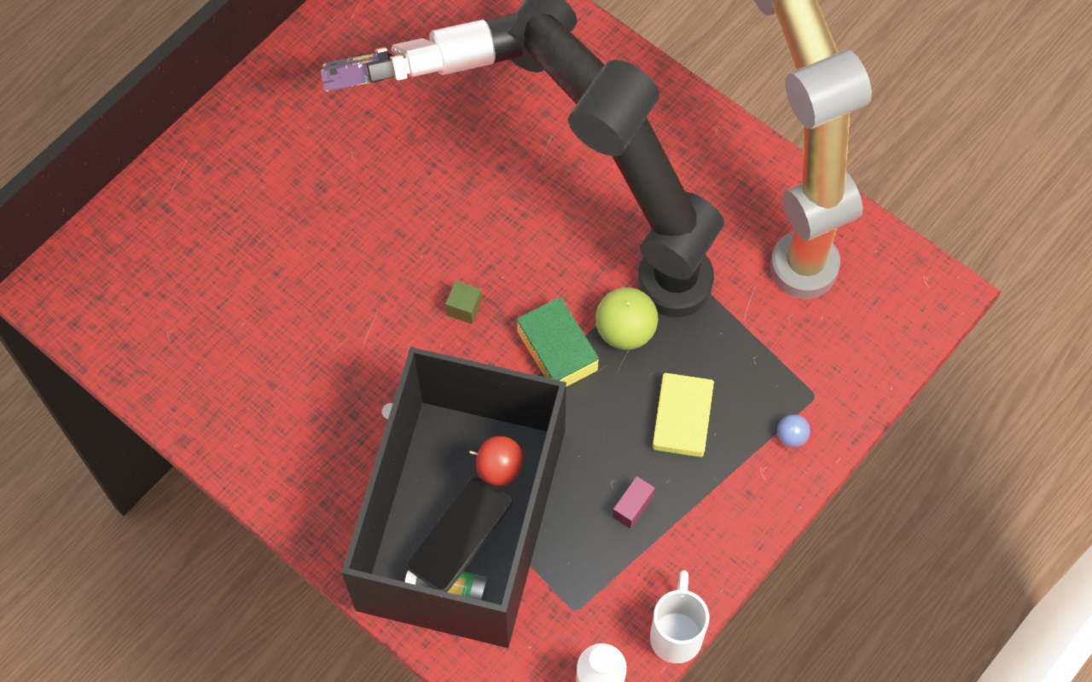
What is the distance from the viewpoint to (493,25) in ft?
8.09

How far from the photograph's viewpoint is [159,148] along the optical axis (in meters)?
2.55

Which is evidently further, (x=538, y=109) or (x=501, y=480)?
(x=538, y=109)

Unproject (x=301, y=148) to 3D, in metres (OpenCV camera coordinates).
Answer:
(-0.346, -0.272, 2.554)

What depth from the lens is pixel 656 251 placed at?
2312 millimetres

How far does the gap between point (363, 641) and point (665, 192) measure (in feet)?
4.25

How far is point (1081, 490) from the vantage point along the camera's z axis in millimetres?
3319

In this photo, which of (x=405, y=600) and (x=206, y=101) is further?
(x=206, y=101)

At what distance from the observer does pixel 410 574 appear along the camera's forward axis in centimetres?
226.0

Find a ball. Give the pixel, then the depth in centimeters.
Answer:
[793,430], 233.7 centimeters

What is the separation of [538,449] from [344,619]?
3.244 feet

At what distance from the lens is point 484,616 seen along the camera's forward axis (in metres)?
2.15

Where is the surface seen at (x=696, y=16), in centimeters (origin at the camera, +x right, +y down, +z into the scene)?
(31.2, -67.2, 373.7)

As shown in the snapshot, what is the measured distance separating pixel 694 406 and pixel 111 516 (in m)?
1.38

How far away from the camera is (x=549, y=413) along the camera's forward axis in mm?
2317

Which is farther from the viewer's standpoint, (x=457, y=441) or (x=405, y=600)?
(x=457, y=441)

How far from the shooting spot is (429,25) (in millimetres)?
2638

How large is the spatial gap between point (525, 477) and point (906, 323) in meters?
0.56

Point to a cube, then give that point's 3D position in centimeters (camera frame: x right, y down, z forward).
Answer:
(463,302), at (-11.0, -5.2, 241.6)
